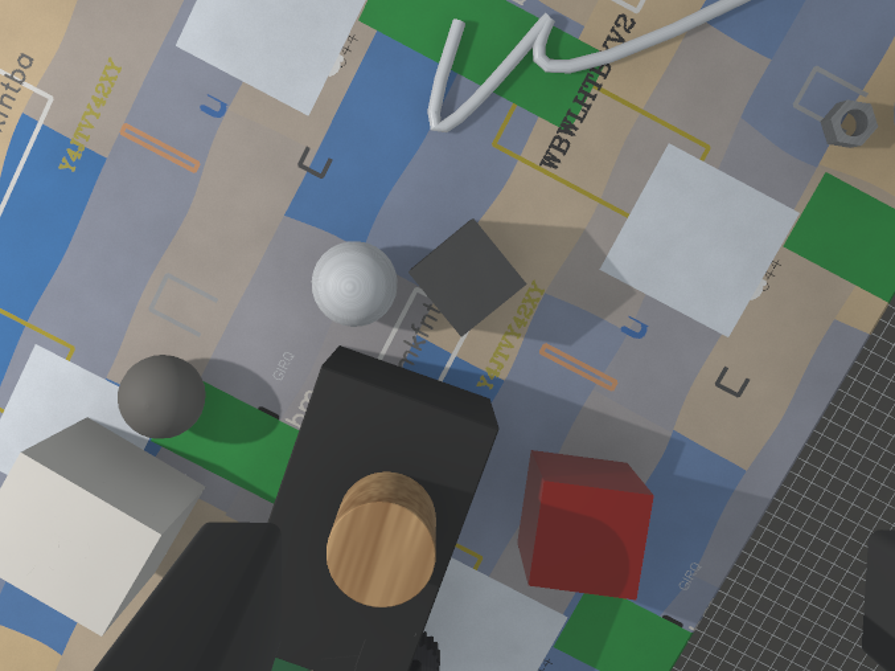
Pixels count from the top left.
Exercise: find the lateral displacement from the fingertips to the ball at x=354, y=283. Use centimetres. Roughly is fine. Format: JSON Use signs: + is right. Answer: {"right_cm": -5}
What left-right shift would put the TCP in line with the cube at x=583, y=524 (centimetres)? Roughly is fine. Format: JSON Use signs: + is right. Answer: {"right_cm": 5}
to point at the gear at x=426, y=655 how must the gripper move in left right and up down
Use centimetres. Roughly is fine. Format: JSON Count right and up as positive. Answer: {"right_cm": -2, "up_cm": -15}
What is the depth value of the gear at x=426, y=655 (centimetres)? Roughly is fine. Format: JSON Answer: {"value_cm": 39}
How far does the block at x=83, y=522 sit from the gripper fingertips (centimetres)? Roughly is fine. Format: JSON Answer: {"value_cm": 28}
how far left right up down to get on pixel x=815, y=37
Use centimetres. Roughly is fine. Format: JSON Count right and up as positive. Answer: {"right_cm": 17, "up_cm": 15}
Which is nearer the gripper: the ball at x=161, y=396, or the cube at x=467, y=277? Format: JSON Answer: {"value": "cube"}
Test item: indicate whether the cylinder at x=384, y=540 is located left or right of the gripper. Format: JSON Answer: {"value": "left"}
